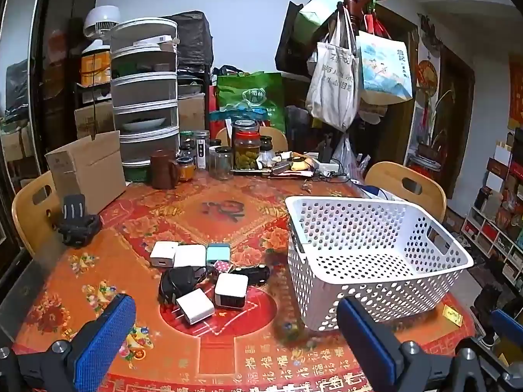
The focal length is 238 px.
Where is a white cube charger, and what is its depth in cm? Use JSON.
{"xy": [230, 290], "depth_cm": 34.5}
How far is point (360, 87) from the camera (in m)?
0.795
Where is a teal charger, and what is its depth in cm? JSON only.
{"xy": [219, 253], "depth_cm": 42.4}
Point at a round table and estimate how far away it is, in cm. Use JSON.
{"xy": [181, 370], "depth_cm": 26.4}
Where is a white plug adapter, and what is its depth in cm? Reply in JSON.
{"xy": [194, 307], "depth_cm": 32.4}
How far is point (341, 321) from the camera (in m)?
0.102
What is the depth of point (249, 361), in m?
0.280
